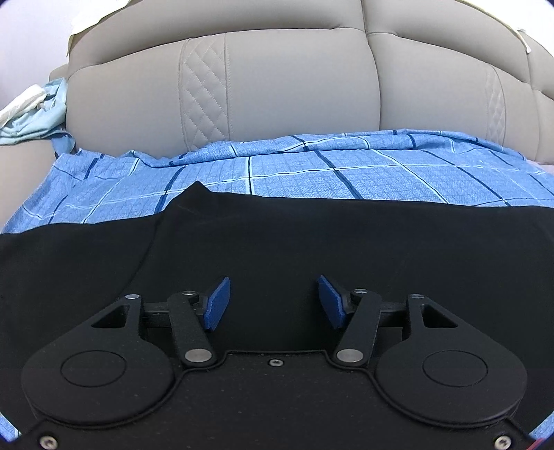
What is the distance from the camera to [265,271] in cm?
15.7

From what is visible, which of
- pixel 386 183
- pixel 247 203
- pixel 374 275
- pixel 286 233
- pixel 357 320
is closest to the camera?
pixel 357 320

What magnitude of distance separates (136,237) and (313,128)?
341 mm

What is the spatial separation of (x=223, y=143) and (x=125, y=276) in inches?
11.60

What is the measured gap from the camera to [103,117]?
1.293 feet

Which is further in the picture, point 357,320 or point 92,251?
point 92,251

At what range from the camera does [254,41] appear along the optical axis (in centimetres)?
38.1

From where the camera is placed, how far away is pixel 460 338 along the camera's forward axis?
57 millimetres

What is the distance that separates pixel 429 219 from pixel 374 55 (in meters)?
0.412

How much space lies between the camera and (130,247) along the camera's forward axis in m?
0.188

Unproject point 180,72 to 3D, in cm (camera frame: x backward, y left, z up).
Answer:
(-37.8, 16.5, 25.2)

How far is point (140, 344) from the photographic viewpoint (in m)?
0.059

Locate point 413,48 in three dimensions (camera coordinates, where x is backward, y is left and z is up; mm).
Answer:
(-400, -288, 354)

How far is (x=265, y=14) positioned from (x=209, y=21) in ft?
0.344

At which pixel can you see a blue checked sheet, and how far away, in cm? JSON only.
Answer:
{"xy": [311, 172], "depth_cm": 30.2}

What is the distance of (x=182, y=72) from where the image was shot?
14.84 inches

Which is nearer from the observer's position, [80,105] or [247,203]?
[247,203]

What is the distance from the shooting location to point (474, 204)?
233mm
